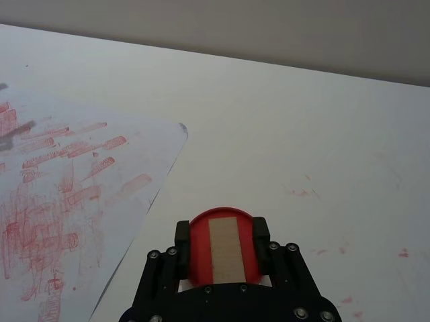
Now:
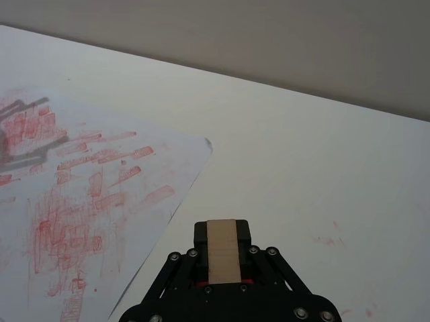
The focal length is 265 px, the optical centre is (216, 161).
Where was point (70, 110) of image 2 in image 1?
[33, 105]
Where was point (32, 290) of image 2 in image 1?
[3, 297]
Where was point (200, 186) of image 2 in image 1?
[178, 172]
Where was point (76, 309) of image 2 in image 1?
[55, 311]
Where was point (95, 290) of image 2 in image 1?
[74, 288]
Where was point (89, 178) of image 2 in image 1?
[58, 173]
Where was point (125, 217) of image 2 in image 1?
[101, 210]
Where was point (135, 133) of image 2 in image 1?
[105, 124]
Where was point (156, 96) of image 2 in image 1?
[125, 85]
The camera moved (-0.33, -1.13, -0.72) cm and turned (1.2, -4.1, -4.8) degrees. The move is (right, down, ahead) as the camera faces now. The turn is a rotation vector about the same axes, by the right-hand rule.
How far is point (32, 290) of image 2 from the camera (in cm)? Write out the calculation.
In image 1: (3, 297)
Lens distortion: small
Corrected for the turn = (3, 297) rotated by (-1.2, 4.1, 4.8) degrees = (21, 280)
Disparity in x = 21 - 32 = -11 px
Pixels from centre = 21 - 216 = -195 px
Depth = (focal length · move right - pixels from centre · move ahead) / disparity = (265 · (-0.33) - (-195) · (-0.72)) / (-11) = (-87.45 - 140.4) / (-11) = -227.85 / (-11) = 20.7 cm
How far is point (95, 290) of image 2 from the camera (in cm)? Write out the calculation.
In image 1: (74, 288)
Lens distortion: small
Corrected for the turn = (74, 288) rotated by (-1.2, 4.1, 4.8) degrees = (86, 279)
Disparity in y = 279 - 290 = -11 px
Pixels from centre = 279 - 161 = 118 px
Depth = (focal length · move down - pixels from centre · move ahead) / disparity = (265 · (-1.13) - 118 · (-0.72)) / (-11) = (-299.45 - (-84.96)) / (-11) = -214.49 / (-11) = 19.5 cm
